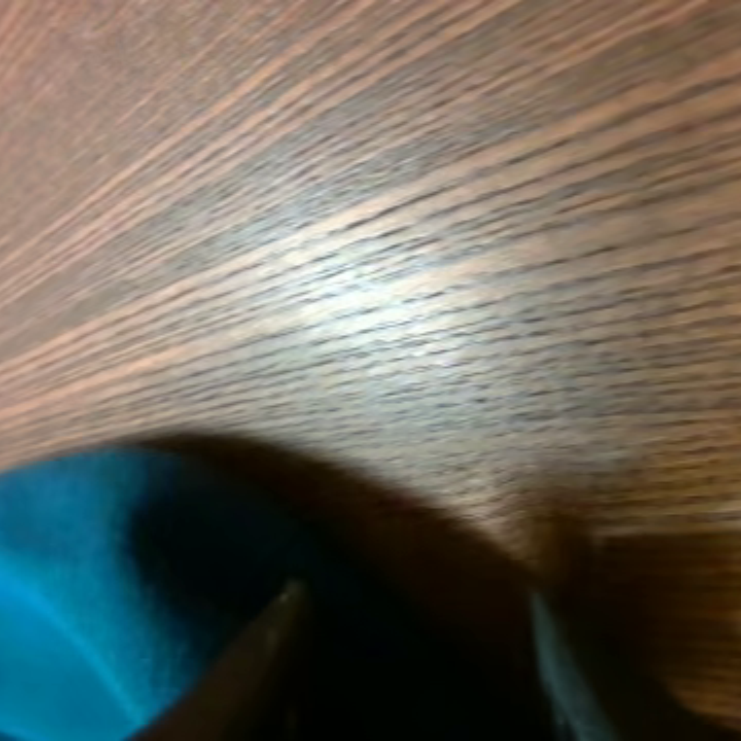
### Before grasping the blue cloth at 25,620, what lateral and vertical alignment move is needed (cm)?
Approximately 8.4 centimetres left and 3.2 centimetres down.

